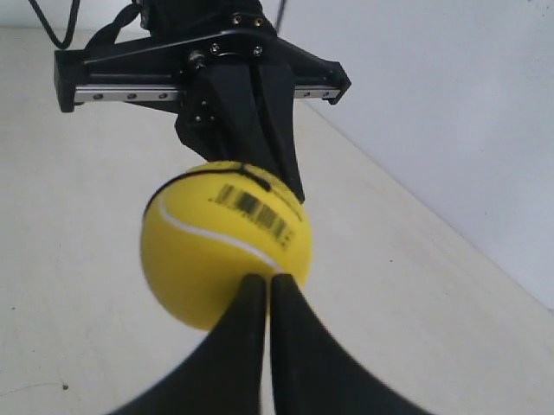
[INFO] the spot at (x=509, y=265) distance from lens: 55.4 cm
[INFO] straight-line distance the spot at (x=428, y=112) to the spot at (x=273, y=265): 55.3 cm
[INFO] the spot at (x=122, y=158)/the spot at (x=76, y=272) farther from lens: the spot at (x=122, y=158)
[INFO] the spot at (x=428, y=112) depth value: 60.8 cm
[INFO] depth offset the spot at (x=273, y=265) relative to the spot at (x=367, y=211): -48.1 cm
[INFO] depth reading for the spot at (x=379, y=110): 68.6 cm
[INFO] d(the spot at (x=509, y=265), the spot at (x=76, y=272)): 50.8 cm
